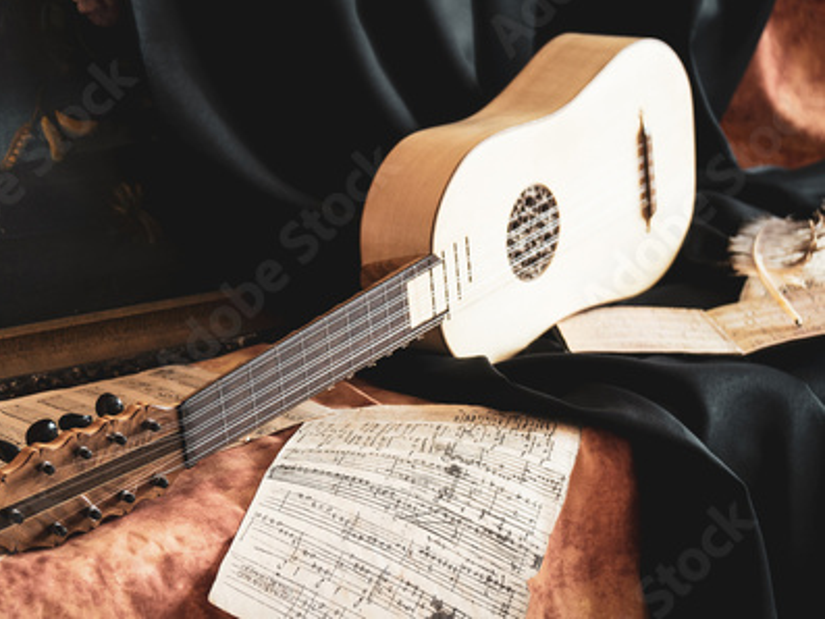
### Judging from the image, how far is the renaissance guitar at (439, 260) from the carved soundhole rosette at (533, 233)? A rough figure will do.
Around 10 centimeters.

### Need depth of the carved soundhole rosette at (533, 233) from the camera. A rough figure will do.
Around 112 centimeters.

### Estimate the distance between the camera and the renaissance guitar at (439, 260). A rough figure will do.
Around 106 centimeters.

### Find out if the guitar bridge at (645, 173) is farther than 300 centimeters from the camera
Nope.

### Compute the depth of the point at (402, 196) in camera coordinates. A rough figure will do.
Around 110 centimeters.

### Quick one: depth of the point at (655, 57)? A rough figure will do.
Around 120 centimeters.

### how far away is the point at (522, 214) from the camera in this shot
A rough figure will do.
Around 111 centimeters.

